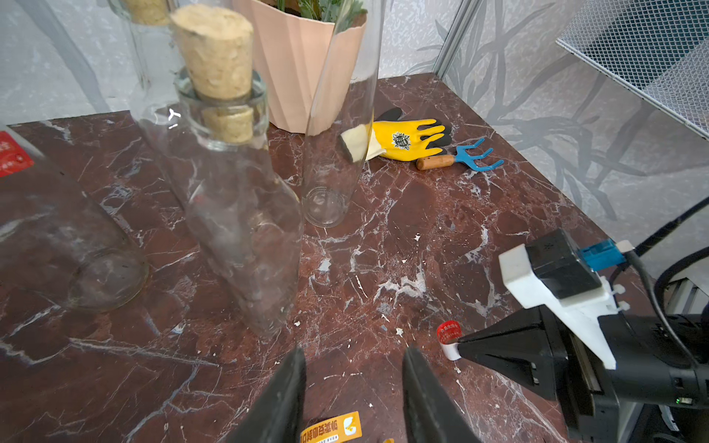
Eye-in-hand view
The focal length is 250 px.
- gripper pushed 20cm where it points... still short of the label seen at (341, 428)?
- no
- hmm, the cork seen at (151, 14)... left of my hand or right?
- left
- For the label seen at (341, 428), what's the left/right correction for the gripper?
- left 1.2cm
